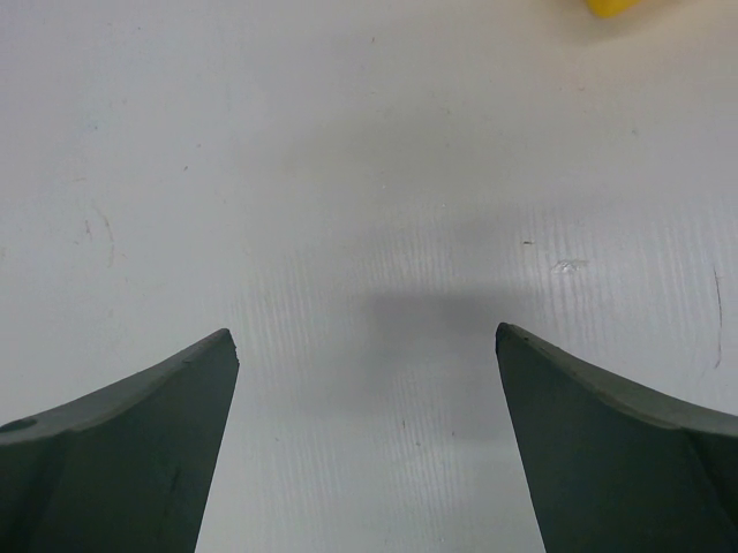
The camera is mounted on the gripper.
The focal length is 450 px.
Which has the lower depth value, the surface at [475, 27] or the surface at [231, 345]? surface at [231, 345]
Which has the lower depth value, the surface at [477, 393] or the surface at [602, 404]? surface at [602, 404]
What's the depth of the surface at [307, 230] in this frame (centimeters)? 27.0
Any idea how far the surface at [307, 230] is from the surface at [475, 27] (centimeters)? 14.9
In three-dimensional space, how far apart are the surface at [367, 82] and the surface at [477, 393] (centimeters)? 18.9
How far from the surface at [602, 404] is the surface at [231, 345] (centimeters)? 10.7
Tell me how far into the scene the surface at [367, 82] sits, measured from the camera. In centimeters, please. 26.2
